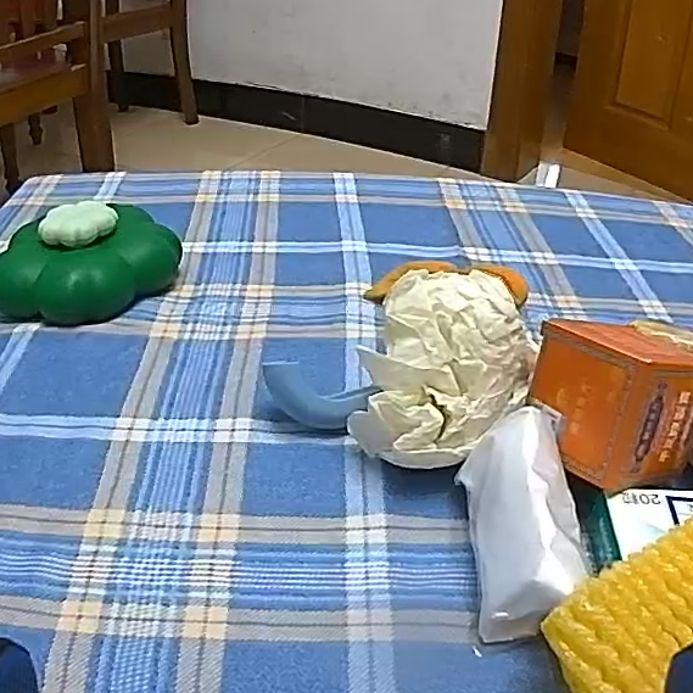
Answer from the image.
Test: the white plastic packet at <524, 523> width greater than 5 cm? No
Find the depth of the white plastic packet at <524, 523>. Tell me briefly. Looks like 20.6 cm.
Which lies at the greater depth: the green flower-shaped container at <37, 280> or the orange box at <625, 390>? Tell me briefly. Looks like the green flower-shaped container.
